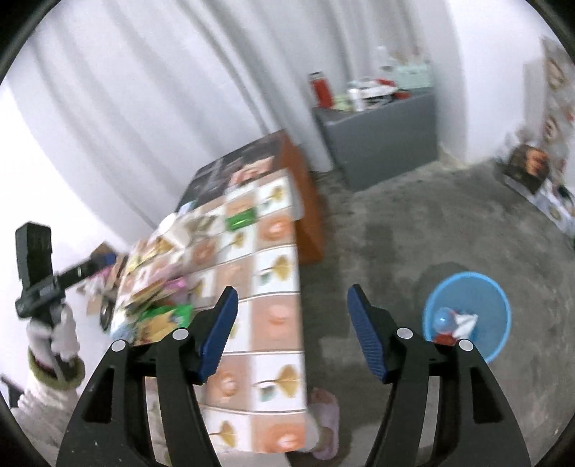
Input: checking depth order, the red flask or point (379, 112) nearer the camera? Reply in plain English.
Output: That's point (379, 112).
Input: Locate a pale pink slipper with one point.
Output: (325, 424)
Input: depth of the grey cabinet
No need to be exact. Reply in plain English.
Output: Around 87 centimetres.
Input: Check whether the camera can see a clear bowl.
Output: no
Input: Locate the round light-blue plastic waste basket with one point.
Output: (467, 316)
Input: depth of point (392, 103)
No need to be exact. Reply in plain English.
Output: Roughly 74 centimetres from the viewpoint.
